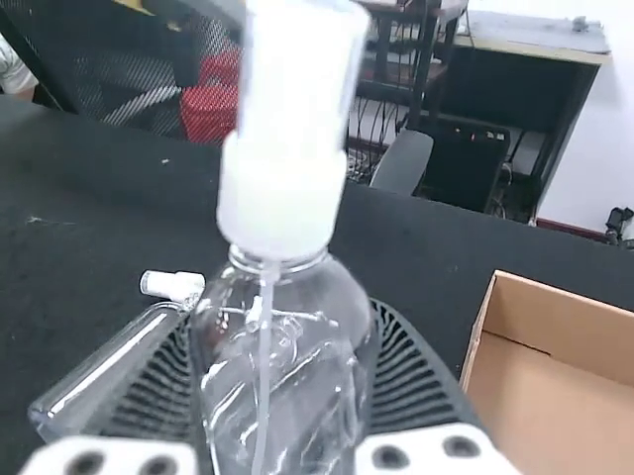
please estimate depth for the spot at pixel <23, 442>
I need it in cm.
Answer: 24.5
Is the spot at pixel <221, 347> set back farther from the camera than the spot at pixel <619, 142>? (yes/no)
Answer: No.
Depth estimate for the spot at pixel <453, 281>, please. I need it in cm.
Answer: 37.3
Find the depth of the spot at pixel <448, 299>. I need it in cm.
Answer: 35.8
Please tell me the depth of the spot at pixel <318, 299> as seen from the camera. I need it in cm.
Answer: 10.2
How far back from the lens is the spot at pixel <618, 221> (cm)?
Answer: 147.7
